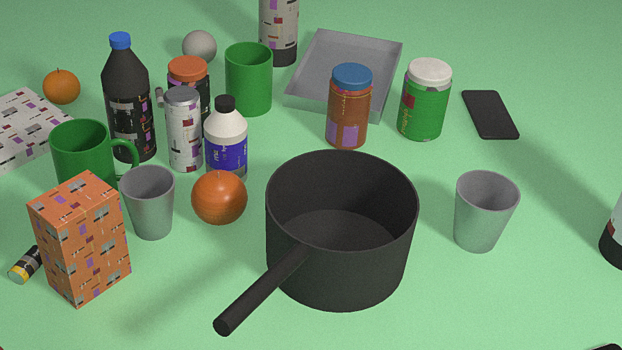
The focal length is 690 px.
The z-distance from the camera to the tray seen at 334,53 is 1390 mm.
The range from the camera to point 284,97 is 1229 mm.
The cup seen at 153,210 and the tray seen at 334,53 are 607 mm apart.
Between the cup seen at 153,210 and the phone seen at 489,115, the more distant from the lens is the phone.
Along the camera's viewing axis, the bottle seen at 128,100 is 1020 mm out.
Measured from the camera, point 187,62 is 1090 mm away.
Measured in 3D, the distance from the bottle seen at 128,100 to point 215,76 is 310 mm.
